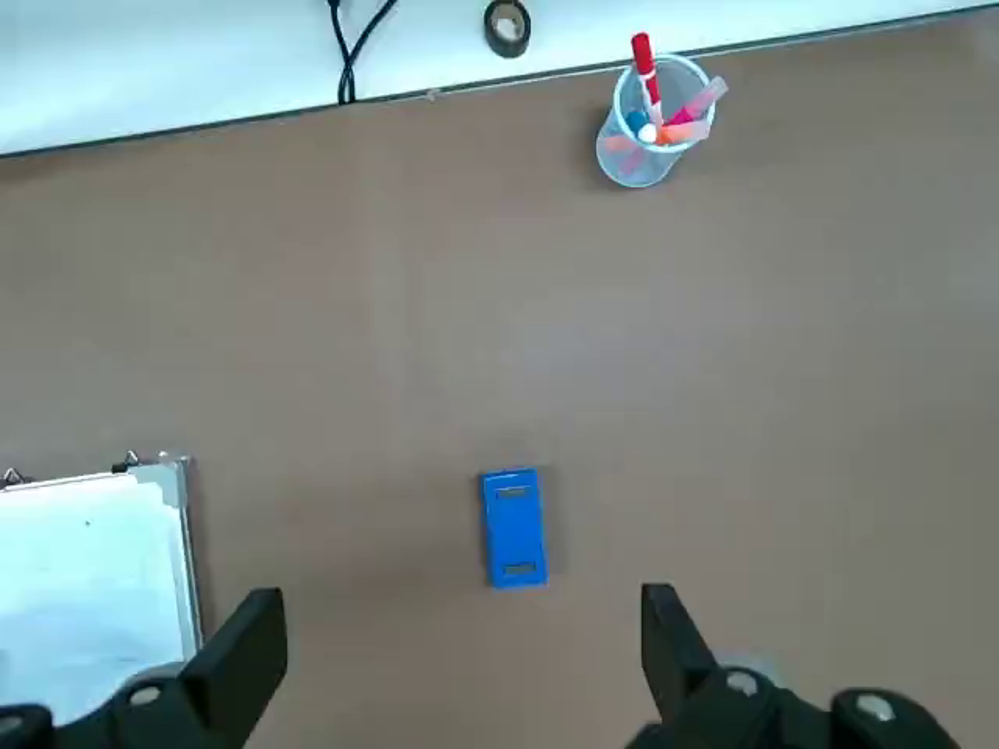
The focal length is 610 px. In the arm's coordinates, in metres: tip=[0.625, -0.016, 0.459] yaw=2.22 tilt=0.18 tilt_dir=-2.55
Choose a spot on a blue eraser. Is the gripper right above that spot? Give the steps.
Blue eraser: at (511, 492)
Spot straight below the gripper: (490, 459)
Offset right in the image: about 0.019 m
Offset up in the image: about -0.027 m
Image right, in the arm's axes = (cos(yaw), sin(yaw)) = (cos(2.22), sin(2.22)) = (-0.605, 0.797)
Image up, in the arm's axes = (-sin(yaw), cos(yaw)) = (-0.797, -0.605)
Move = offset right * image right + offset up * image up = 0.019 * (-0.605, 0.797) + (-0.027) * (-0.797, -0.605) = (0.010, 0.031) m
Target = tip + move = (0.625, -0.016) + (0.010, 0.031) = (0.635, 0.015) m
Length of the move = sqrt(0.010^2 + 0.031^2) = 0.033 m
Lined up (within 0.02 m)? 0.033 >= 0.02, so no
